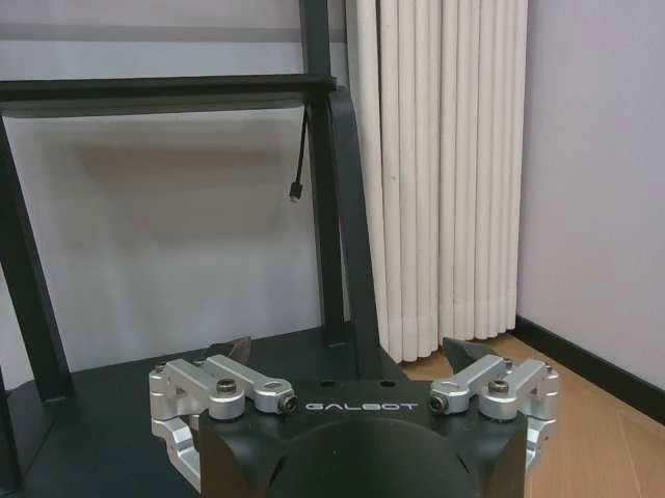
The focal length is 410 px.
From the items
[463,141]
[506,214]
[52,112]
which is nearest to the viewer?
[52,112]

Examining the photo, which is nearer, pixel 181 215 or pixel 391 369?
pixel 391 369

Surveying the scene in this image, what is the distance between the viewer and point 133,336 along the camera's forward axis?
0.85 m

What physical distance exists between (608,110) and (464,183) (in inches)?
10.56

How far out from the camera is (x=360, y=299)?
24.55 inches

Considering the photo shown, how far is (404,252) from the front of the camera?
2.695ft

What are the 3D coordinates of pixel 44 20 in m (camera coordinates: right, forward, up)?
(-0.473, 0.674, 0.388)

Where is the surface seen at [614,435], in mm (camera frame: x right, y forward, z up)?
(486, 681, -311)

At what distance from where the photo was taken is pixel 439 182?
2.707 ft

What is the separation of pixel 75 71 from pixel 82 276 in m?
0.38

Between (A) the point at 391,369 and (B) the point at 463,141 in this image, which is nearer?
(A) the point at 391,369

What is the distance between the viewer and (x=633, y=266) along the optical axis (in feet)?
2.33

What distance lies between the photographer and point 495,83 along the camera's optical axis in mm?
798

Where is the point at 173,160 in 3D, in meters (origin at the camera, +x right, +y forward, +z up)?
(-0.301, 0.790, 0.179)

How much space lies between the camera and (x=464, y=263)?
88.5cm

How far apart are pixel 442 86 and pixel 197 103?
0.46 metres

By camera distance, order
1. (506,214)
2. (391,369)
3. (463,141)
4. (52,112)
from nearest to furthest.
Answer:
(52,112), (391,369), (463,141), (506,214)

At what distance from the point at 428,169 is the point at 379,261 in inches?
8.15

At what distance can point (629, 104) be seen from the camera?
673 millimetres

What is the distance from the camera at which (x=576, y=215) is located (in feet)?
2.61

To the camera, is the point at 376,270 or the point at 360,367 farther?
the point at 376,270

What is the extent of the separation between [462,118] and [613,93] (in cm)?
24.9

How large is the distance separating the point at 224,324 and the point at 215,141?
0.39 meters
